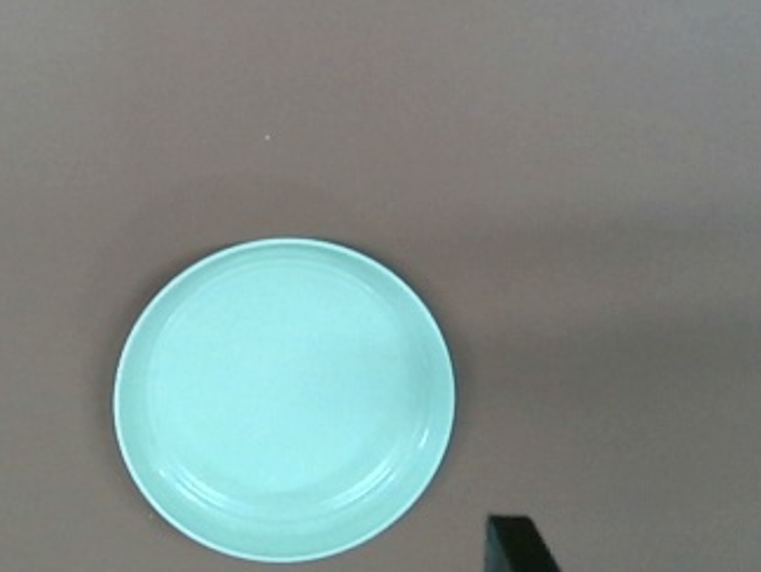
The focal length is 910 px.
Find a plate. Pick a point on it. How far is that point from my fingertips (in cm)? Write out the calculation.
Where the fingertips would meet: pixel (227, 535), depth ≈ 16.4 cm
Plate: pixel (284, 383), depth ≈ 54.6 cm
Forward = object depth − fingertip depth = 54.6 − 16.4 = 38.2 cm
Right of the fingertips ≈ 0.9 cm
Down from the fingertips ≈ 4.7 cm
Total distance = √(forward² + right² + down²) = √(38.2² + 0.9² + 4.7²) = 38.5 cm
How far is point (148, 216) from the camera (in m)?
0.53
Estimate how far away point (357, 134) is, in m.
0.53
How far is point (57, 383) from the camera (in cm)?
54.3
